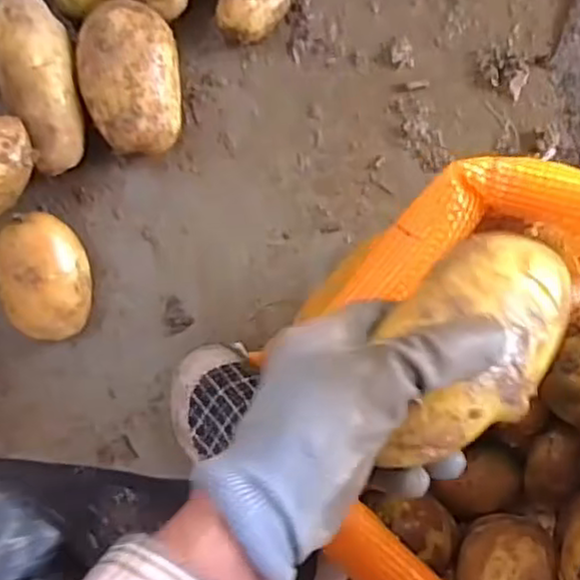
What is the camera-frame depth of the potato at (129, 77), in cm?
59.6
